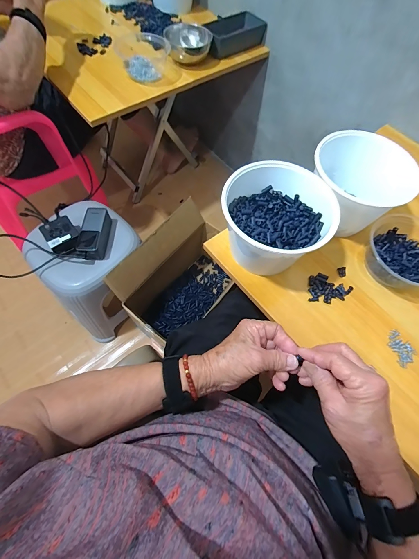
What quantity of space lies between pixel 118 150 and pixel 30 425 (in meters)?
1.182

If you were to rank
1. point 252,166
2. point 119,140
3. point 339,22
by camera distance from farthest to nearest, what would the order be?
point 119,140, point 339,22, point 252,166

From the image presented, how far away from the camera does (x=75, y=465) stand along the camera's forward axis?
23.7 centimetres

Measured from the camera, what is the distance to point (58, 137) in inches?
26.84

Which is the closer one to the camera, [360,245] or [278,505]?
[278,505]

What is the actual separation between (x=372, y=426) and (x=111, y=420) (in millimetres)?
279

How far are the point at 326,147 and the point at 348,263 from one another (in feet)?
0.748

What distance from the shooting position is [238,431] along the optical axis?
32.8 cm

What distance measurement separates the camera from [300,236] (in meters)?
0.408

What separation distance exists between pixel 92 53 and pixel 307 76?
23.48 inches

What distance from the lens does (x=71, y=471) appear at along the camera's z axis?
0.760 feet

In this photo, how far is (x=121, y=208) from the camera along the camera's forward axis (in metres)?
1.152

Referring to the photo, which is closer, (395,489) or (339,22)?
(395,489)

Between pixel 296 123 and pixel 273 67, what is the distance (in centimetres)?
17.9

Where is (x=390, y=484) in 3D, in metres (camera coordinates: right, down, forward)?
(0.176, 0.199, 0.257)

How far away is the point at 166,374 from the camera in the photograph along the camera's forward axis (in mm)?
329

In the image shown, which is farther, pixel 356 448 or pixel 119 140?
pixel 119 140

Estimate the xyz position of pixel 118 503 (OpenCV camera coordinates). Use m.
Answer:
(-0.073, 0.180, 0.212)

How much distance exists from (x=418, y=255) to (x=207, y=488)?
0.488 meters

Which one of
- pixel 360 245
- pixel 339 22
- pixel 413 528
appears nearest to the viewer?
pixel 413 528

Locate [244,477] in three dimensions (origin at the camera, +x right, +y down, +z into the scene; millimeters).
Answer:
(37, 208, 278)

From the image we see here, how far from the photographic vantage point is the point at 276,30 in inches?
29.25

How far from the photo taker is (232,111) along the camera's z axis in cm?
108.5
